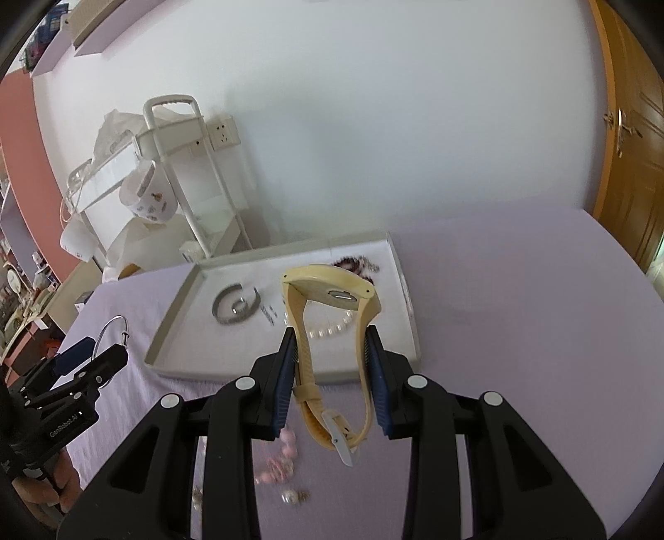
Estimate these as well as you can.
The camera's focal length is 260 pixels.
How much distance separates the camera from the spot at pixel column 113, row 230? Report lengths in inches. It's about 30.6 inches away.
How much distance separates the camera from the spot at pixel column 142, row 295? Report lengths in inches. It's about 15.0 inches away.
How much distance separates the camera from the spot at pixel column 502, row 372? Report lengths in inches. It's about 6.9 inches away.
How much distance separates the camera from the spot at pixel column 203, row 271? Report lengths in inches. It's about 14.6 inches away.
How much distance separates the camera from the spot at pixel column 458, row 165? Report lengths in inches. It's about 24.6 inches away.
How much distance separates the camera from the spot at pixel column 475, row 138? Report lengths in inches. It's about 22.3 inches away.
